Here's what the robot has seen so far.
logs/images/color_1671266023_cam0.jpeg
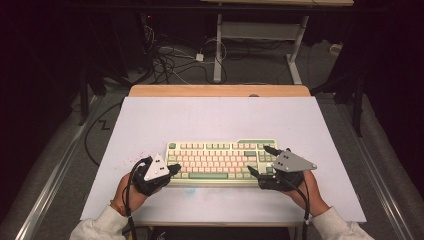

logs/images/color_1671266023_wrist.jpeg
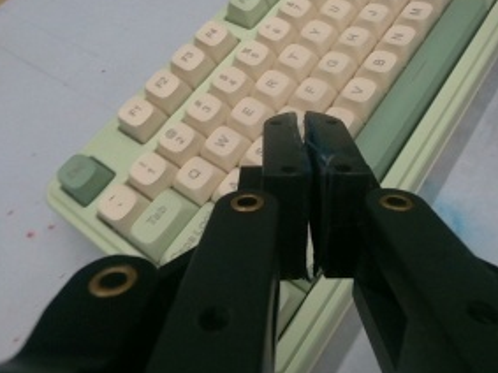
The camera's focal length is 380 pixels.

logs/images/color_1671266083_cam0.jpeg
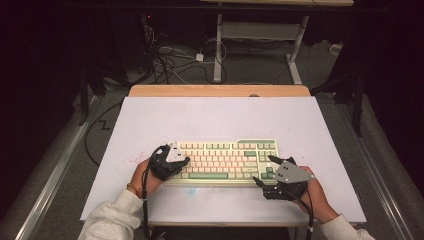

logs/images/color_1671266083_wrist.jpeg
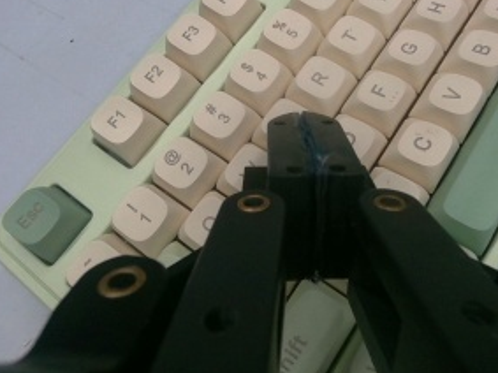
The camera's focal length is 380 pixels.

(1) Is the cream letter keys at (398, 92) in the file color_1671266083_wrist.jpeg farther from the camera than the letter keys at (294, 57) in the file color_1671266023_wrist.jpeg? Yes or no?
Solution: no
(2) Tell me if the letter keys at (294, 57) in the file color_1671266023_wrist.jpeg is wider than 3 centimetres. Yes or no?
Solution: no
